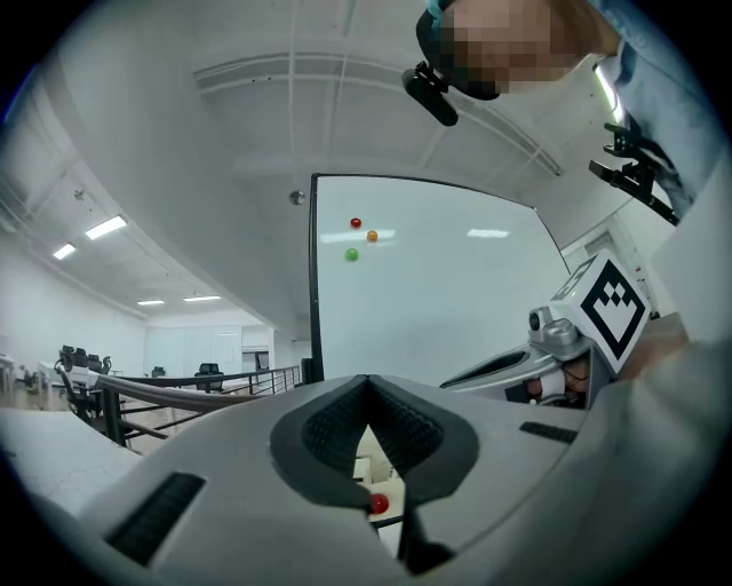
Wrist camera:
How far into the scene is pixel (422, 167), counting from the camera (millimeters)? Looks like 2250 millimeters.
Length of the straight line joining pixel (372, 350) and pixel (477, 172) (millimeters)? That's roughly 3489 millimeters.
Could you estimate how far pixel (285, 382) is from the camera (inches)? Its depth is about 160.4 inches.
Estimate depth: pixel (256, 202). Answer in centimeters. Depth: 227.7 centimeters.
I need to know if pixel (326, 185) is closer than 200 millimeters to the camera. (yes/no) No.
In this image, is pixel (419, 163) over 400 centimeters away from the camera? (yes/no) No.
